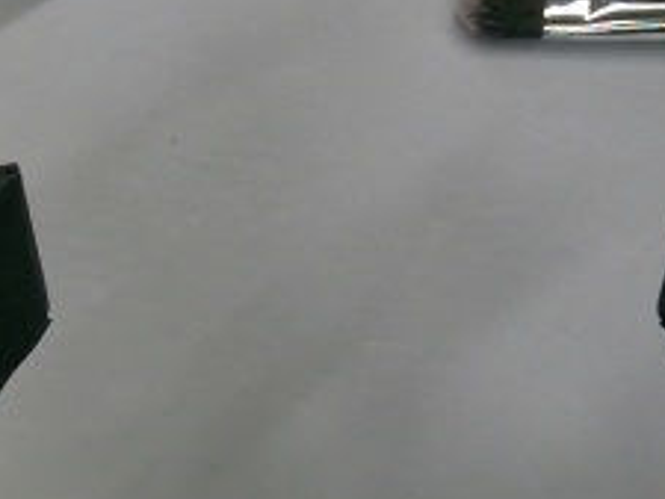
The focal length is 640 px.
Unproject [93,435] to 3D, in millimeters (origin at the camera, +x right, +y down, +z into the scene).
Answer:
(-60, 47, 159)

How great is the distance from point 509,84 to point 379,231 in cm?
6.0

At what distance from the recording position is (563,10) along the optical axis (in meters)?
0.19

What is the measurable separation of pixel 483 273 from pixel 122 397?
0.10m

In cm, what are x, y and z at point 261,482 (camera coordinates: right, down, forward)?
(-1.7, 5.7, 15.5)

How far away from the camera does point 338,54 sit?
0.639 feet

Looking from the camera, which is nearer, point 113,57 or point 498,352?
point 498,352

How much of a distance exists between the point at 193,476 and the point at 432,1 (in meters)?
0.15

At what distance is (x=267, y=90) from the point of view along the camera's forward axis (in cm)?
19.1

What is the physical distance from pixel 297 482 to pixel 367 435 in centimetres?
2.1

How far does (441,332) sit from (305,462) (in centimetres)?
4.7

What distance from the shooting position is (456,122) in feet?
0.61

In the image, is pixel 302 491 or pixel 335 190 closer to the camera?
pixel 302 491

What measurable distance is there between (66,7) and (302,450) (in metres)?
0.16

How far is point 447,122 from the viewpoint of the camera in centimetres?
18.6

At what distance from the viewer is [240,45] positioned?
0.20 meters

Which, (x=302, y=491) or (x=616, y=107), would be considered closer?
(x=302, y=491)

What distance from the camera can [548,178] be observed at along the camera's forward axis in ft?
0.59

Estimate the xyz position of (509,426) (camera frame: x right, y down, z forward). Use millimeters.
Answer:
(43, 44, 158)

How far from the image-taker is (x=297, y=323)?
16.8 centimetres

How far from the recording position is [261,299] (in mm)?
170
